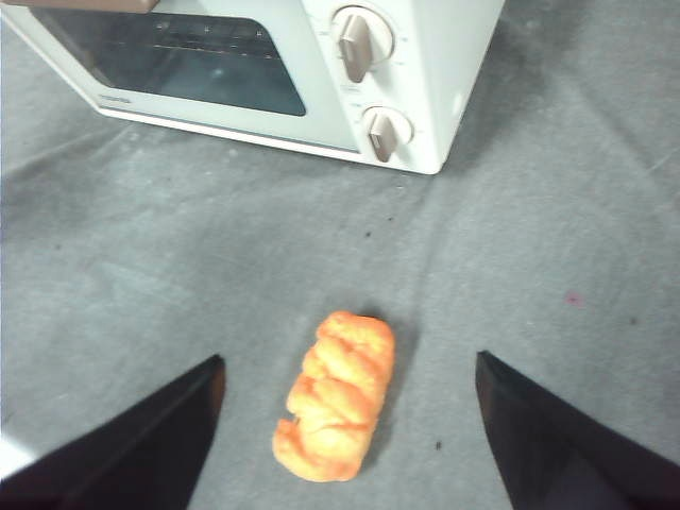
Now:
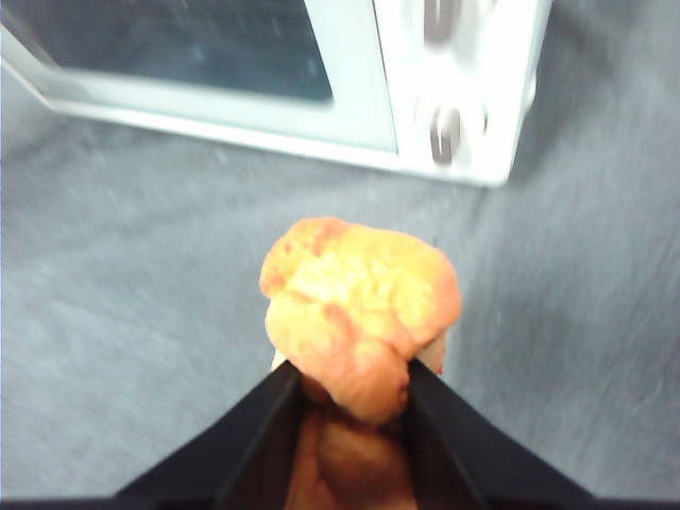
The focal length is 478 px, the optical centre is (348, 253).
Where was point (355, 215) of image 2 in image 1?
[331, 198]
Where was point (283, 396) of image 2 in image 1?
on the gripper
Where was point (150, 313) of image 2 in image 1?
[173, 271]
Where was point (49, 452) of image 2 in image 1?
[95, 369]
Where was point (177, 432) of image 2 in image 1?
[189, 355]
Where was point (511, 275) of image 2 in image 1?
[445, 244]
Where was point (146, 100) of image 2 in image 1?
[175, 108]
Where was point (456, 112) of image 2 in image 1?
[389, 117]
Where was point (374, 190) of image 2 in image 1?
[348, 179]
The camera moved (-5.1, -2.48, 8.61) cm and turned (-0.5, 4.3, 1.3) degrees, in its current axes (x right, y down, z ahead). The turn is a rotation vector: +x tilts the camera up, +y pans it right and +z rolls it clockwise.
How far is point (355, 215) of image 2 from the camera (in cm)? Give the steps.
Same point in image 1: (331, 198)
Lens distortion: small
With the camera's turn undone = (331, 198) rotated by (0.5, -4.3, -1.3) degrees = (294, 194)
Parallax in x = 294 - 355 = -61 px
Pixels from centre = 294 - 348 = -54 px
Depth = (focal length × move right - pixels from centre × move ahead) / parallax = (478 × (-5.1) - (-54) × 8.61) / (-61) = (-2437.8 - (-464.94)) / (-61) = -1972.86 / (-61) = 32.3 cm
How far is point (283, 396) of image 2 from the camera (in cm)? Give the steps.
Same point in image 1: it moves with the camera, so can't triangulate
Estimated depth ≈ 9.7 cm
